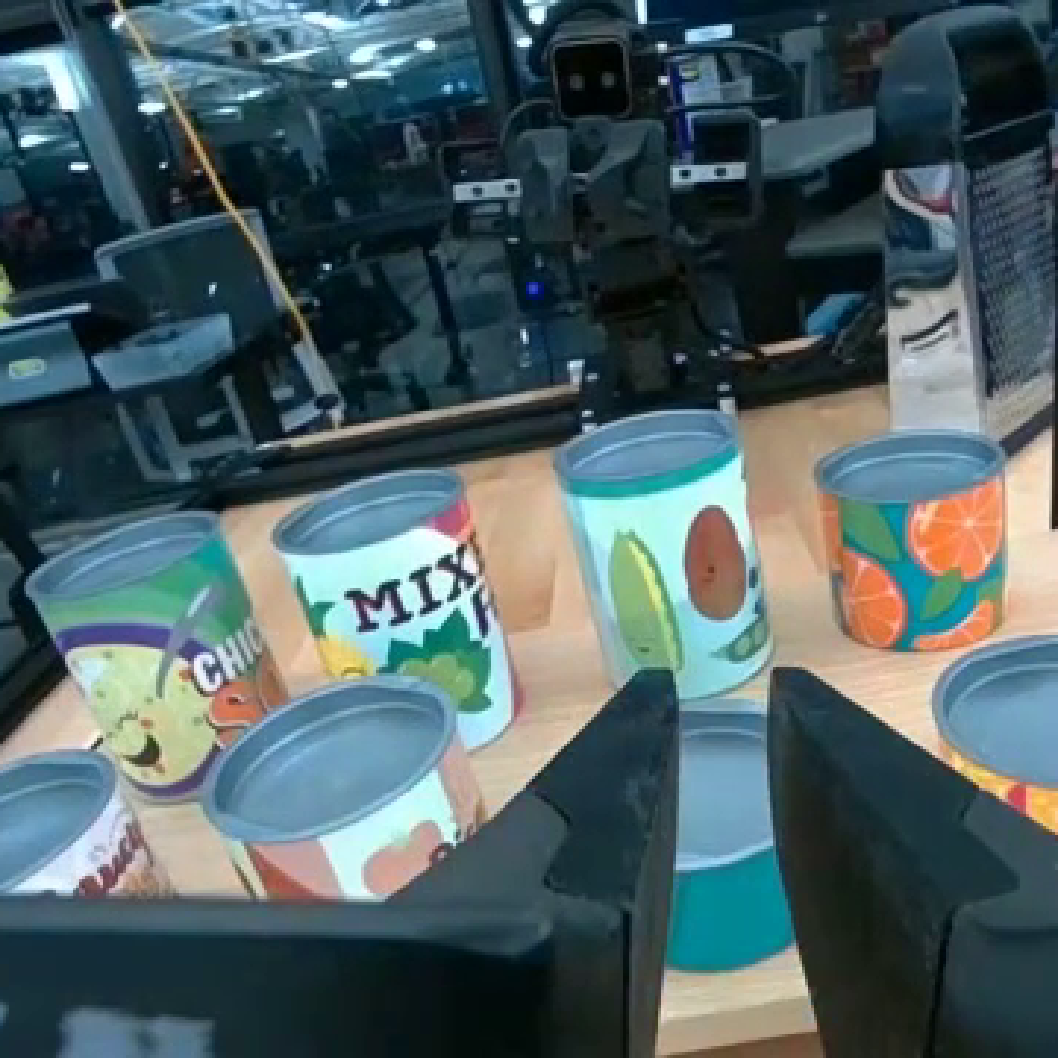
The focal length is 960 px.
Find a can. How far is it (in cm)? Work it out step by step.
Pixel: (650, 471)
Opposite edges: (582, 578), (754, 536)
Span in the image = sqrt((754 - 582)^2 + (578 - 536)^2) = 177 px
True span ≈ 5.8 cm
Depth = focal length * true span / span in the image = 960 * 5.8 / 177 = 31.5 cm
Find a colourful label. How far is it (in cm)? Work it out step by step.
Pixel: (395, 598)
Opposite edges: (328, 668), (496, 617)
Span in the image = sqrt((496 - 328)^2 + (668 - 617)^2) = 176 px
True span ≈ 5.6 cm
Depth = focal length * true span / span in the image = 960 * 5.6 / 176 = 30.5 cm
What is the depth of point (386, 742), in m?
0.249
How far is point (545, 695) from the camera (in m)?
0.348
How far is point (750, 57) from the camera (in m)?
1.030
